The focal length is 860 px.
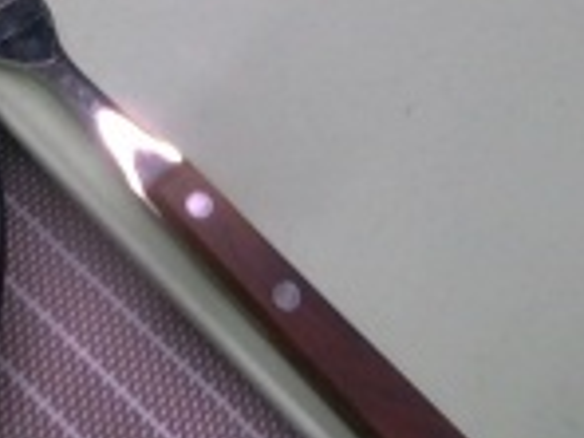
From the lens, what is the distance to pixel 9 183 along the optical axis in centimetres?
18.8

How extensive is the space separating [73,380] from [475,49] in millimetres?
131

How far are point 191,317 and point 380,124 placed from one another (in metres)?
0.07

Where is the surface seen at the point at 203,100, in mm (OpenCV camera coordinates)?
(-21, -28, 202)

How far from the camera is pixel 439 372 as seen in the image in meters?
0.19

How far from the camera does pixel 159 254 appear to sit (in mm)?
184

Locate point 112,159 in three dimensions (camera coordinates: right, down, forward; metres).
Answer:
(-0.040, -0.013, 0.189)

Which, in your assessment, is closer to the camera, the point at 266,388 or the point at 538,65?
the point at 266,388

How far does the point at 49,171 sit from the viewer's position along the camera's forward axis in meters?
0.18

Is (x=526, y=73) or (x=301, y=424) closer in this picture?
(x=301, y=424)

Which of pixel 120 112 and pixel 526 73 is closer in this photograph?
pixel 120 112

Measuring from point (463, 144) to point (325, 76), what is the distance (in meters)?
0.04

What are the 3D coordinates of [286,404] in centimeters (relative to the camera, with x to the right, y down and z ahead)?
(-0.2, 3.7, 17.7)

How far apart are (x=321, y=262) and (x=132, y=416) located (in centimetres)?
5.3

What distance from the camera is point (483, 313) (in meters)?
0.20

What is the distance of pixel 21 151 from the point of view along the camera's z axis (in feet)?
0.63

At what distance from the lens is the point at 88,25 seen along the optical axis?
202mm

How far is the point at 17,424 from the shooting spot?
171mm

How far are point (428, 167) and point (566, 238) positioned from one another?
0.04 meters

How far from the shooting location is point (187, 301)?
0.18 metres
